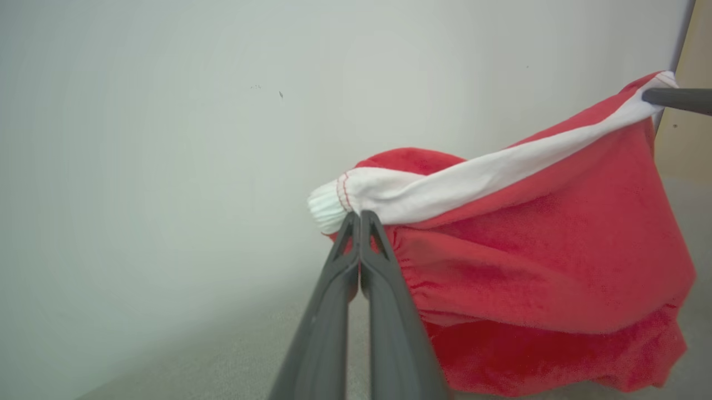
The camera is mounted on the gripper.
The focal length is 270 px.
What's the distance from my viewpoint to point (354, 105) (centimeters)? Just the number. 45.3
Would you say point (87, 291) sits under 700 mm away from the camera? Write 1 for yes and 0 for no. 1
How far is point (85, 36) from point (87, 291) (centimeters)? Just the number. 32.4
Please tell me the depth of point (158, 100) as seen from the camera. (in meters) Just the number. 0.337
